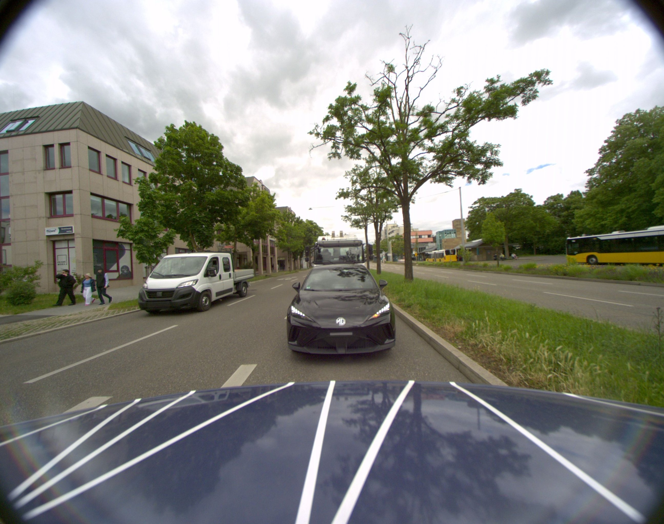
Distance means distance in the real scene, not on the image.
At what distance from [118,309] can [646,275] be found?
24714mm

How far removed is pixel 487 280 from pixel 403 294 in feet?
35.3

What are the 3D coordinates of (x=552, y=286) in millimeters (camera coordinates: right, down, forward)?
(11689, 1163, 12440)

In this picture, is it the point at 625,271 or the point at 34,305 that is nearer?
the point at 34,305

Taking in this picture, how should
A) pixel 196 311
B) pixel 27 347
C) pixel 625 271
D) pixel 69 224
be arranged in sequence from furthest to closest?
1. pixel 69 224
2. pixel 625 271
3. pixel 196 311
4. pixel 27 347

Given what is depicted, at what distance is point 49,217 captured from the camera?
16.1m

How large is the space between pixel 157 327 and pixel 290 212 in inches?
1811

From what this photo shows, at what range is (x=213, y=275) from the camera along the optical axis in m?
8.54

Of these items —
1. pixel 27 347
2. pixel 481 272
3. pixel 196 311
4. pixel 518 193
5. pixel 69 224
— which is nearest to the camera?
pixel 27 347

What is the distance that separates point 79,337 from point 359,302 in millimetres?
7424

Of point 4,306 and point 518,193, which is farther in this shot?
point 518,193

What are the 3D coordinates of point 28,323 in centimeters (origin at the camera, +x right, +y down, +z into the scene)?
(-1118, 215, 856)

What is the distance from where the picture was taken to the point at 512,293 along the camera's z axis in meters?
10.4

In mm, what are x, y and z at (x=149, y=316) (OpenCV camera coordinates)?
(-6556, 1865, 8341)

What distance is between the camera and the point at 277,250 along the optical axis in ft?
149

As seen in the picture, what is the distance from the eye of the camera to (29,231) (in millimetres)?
16054

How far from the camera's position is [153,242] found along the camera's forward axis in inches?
453

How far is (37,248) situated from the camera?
1601 centimetres

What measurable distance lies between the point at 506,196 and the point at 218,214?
48215mm

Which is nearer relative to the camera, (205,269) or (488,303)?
(488,303)

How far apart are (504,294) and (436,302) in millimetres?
5055

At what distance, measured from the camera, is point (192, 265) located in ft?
34.7

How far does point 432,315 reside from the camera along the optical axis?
5891 mm
